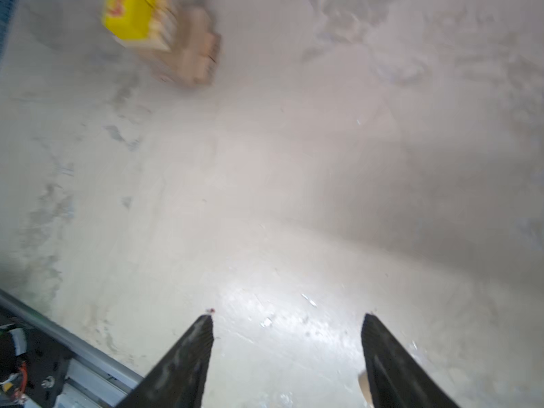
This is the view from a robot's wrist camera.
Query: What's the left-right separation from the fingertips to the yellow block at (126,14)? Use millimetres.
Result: left: 133mm
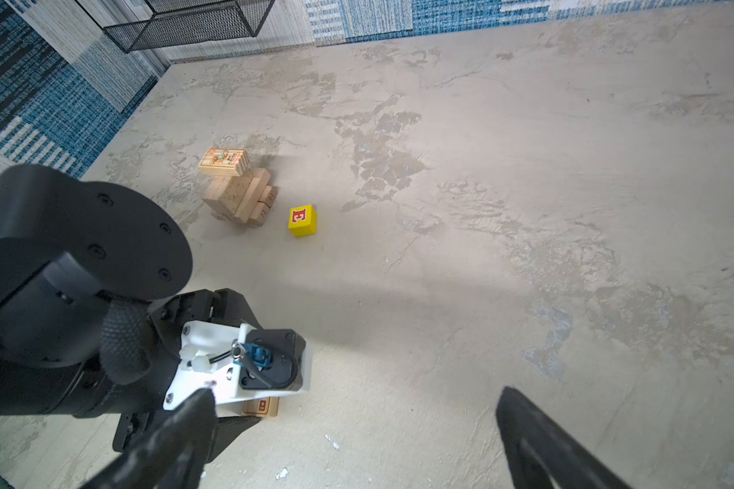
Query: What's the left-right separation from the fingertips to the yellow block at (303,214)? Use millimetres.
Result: left: 61mm
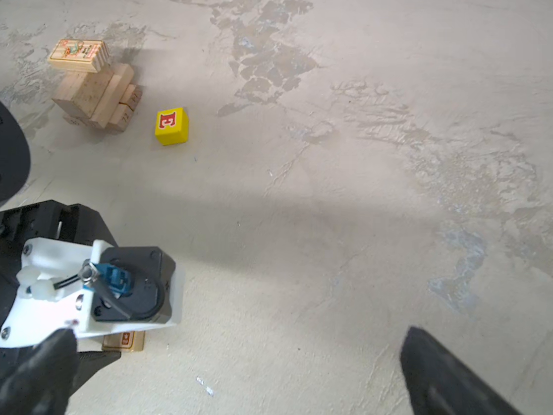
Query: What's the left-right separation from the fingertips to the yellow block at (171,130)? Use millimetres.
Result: left: 65mm
